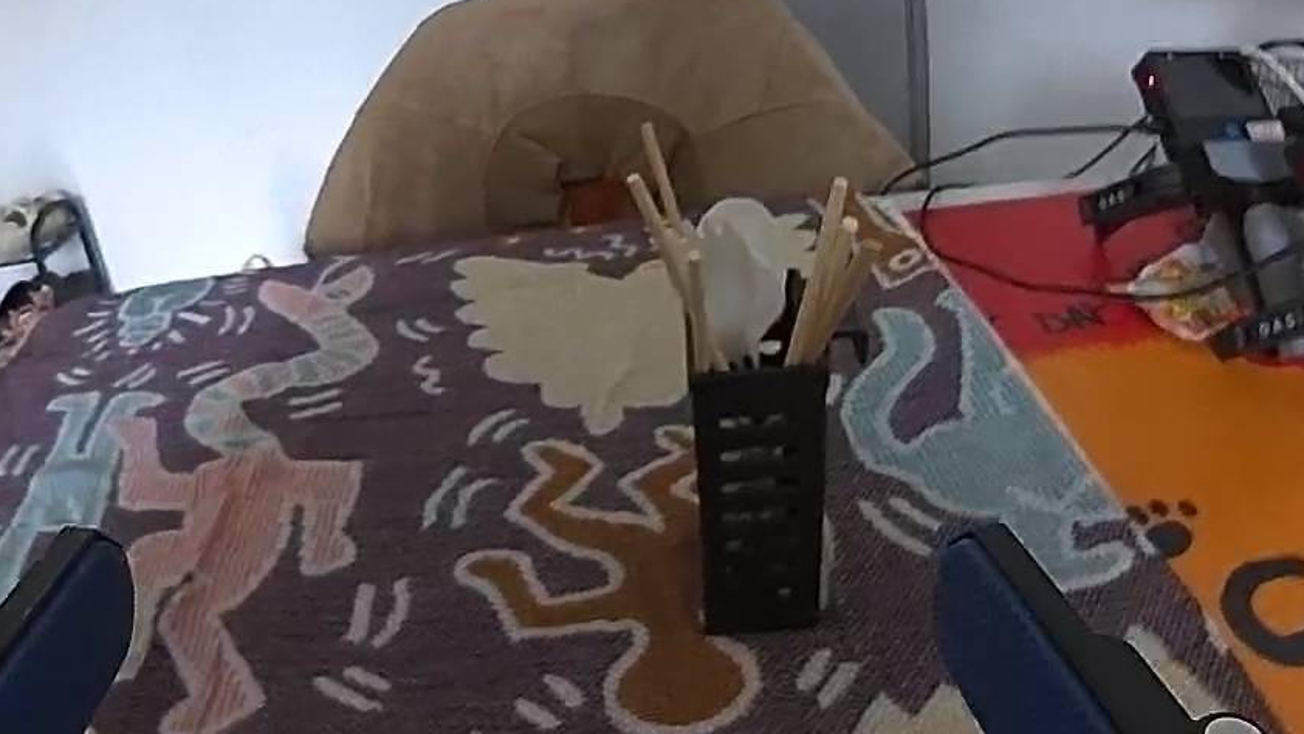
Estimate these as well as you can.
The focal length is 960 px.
Q1. 0.03 m of clearance, enough for the black perforated utensil holder? Reply YES or NO.
A1. NO

Q2. Range to the black perforated utensil holder?
A2. 0.308 m

